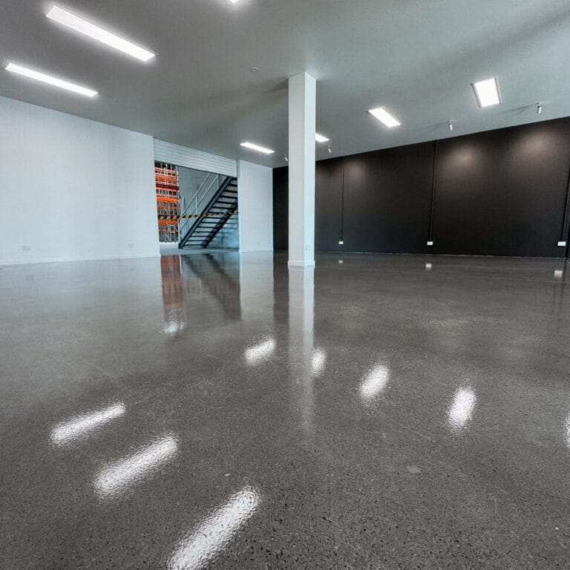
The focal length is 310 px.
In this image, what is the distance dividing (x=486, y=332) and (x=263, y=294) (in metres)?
1.84

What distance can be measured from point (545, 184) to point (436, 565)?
1022 cm

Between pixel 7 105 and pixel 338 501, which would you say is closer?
pixel 338 501

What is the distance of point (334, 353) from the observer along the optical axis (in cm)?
142

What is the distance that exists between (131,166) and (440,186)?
876 cm

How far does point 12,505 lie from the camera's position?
0.61 m

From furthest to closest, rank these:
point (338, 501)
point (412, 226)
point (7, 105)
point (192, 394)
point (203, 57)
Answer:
point (412, 226) > point (7, 105) > point (203, 57) > point (192, 394) > point (338, 501)

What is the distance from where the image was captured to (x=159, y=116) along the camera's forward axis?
692 centimetres

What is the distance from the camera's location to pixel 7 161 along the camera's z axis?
6086 mm

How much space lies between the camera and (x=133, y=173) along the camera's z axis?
8.05 m

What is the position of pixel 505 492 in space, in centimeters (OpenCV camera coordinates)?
(45, 43, 63)

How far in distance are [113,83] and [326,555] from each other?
7.06m

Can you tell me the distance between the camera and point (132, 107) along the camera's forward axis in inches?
254

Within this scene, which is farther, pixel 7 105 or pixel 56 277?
pixel 7 105

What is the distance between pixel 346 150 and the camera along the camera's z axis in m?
10.1

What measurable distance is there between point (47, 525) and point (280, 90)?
6.59 meters

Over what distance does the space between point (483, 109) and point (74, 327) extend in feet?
28.3

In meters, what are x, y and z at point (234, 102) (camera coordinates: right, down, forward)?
(-1.02, -3.71, 6.23)

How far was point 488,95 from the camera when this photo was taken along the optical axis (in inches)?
242

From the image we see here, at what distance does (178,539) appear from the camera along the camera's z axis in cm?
54

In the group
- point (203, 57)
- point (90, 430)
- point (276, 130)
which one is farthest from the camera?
point (276, 130)

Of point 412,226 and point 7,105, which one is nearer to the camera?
point 7,105

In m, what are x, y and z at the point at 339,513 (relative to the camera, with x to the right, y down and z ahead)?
(0.10, 0.44, 0.58)
